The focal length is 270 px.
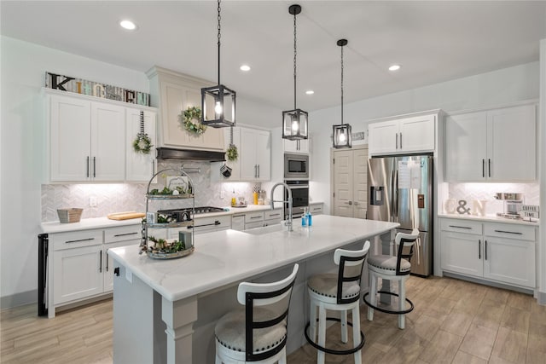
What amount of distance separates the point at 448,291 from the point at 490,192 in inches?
66.8

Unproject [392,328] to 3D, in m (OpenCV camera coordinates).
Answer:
(1.18, 1.44, 2.63)

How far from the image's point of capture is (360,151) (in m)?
5.44

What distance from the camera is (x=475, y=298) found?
3.34 meters

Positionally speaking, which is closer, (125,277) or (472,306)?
(125,277)

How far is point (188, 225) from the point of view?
1808 millimetres

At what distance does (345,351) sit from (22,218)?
12.3ft

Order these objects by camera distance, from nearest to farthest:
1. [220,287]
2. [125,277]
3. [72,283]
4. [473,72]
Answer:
1. [220,287]
2. [125,277]
3. [72,283]
4. [473,72]

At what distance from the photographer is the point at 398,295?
2709 mm

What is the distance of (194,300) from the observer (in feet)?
4.42

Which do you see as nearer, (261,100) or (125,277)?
(125,277)

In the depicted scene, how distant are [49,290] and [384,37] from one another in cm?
457

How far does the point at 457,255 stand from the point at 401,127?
2.12 meters

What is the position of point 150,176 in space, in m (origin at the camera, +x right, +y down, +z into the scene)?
(-1.73, -0.08, 3.79)

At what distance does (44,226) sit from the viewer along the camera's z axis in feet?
9.93

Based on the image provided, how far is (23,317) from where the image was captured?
287cm

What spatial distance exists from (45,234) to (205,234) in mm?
1910

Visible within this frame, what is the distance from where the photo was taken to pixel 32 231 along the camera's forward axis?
321 centimetres

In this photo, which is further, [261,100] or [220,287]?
[261,100]

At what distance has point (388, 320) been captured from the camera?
280 centimetres

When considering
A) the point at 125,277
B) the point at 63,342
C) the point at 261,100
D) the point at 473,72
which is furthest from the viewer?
the point at 261,100

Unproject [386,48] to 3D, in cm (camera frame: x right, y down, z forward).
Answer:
(139, -163, 327)

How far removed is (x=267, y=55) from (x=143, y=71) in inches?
73.1
